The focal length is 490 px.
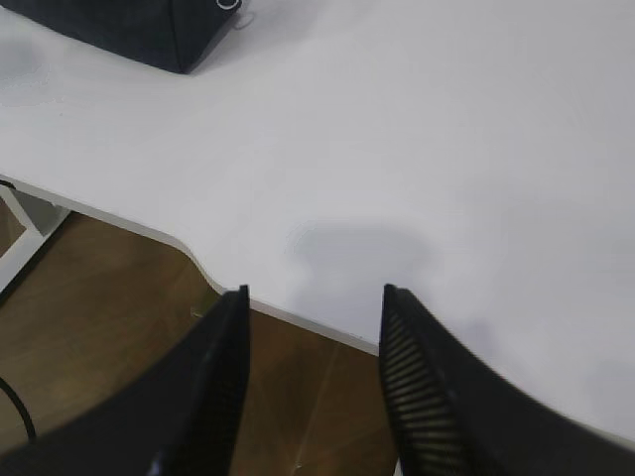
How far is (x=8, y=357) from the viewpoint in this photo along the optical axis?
1.062m

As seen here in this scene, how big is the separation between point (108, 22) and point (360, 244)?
298 mm

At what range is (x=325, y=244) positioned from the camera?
14.44 inches

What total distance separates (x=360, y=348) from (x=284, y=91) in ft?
0.820

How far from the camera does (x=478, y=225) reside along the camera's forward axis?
1.267 ft

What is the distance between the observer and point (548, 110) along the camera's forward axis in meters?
0.467

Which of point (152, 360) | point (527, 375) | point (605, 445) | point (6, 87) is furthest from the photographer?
point (152, 360)

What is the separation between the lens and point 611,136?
1.484 ft

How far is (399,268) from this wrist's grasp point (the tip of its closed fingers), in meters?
0.246

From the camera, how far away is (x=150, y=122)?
42.6 cm

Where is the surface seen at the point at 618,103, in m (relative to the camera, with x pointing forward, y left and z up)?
(0.479, -0.291, 0.113)

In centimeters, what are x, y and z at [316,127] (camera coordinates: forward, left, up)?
(43.6, 0.4, 8.2)

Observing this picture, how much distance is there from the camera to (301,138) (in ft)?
1.400

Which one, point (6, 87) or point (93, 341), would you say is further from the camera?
point (93, 341)

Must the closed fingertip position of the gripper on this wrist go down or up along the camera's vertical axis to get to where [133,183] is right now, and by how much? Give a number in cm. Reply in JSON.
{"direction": "up", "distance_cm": 5.3}

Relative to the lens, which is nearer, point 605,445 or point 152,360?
point 605,445

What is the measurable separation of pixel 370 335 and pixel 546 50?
382 millimetres

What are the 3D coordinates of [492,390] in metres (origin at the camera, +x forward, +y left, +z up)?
(0.076, -0.027, -0.027)

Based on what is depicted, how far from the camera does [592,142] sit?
44.7cm

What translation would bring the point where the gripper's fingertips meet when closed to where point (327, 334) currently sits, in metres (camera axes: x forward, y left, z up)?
(0.219, -0.007, -0.055)

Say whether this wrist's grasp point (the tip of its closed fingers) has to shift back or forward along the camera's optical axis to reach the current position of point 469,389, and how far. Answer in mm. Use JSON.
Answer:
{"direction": "back", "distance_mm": 45}

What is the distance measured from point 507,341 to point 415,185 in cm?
14.1

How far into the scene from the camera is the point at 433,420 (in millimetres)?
79

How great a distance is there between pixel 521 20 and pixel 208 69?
350 mm

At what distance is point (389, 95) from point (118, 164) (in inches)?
9.87

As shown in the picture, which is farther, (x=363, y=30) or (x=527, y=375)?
(x=363, y=30)

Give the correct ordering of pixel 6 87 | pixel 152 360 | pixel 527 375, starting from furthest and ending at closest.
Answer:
pixel 152 360 > pixel 6 87 > pixel 527 375
